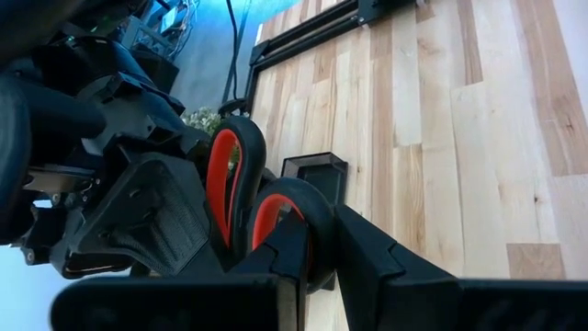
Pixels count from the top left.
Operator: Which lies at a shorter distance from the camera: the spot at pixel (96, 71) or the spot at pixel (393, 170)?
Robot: spot at pixel (96, 71)
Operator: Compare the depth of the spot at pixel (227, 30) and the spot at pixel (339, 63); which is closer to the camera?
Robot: spot at pixel (339, 63)
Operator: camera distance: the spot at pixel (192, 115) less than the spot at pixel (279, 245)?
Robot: no
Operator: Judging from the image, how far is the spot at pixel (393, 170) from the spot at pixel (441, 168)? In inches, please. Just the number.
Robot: 2.7
